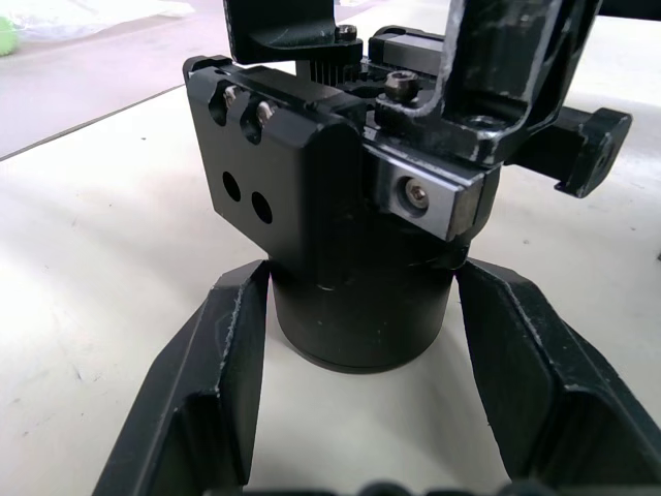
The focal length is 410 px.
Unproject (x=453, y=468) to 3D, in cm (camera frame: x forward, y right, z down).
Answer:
(8.2, 2.5, 4.5)

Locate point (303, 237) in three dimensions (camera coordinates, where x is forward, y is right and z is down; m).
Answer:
(0.064, -0.004, -0.002)

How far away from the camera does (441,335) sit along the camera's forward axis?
0.107m

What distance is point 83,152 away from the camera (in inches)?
7.43

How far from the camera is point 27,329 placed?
108 mm

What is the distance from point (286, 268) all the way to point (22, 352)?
8.0 centimetres

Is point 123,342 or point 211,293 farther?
point 123,342

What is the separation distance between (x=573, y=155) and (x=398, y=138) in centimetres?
3.1

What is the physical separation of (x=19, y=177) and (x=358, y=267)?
0.558ft

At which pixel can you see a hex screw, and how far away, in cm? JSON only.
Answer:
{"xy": [414, 192], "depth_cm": 5.7}

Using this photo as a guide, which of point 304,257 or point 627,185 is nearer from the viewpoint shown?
point 304,257

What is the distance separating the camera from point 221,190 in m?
0.078

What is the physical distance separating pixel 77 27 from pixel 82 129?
214 millimetres

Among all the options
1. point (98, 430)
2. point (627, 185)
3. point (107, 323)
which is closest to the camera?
point (98, 430)

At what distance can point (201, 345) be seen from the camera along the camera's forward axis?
63mm

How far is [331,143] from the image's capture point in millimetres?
59

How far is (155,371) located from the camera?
0.199 ft

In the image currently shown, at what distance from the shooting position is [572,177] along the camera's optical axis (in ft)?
0.222
